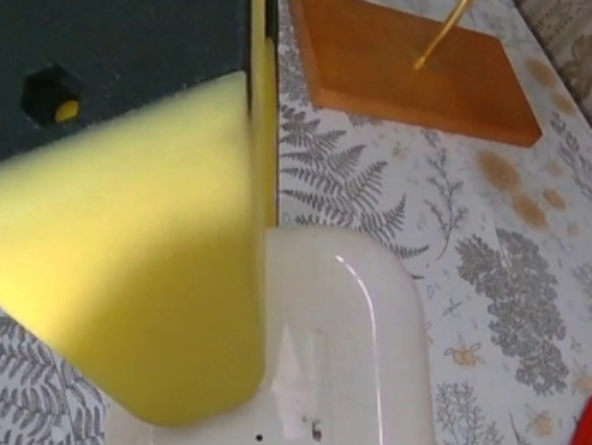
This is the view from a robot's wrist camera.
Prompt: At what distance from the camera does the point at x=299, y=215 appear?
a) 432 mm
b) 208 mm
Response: a

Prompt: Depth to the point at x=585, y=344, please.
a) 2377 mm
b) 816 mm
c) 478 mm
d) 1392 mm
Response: c

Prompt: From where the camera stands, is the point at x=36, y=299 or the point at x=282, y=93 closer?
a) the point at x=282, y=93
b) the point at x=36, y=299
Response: b

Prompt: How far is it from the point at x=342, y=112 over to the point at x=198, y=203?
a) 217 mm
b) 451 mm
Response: b

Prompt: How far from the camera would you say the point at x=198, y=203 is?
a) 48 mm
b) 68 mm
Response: b

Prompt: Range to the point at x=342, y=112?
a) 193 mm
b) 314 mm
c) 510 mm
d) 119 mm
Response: c

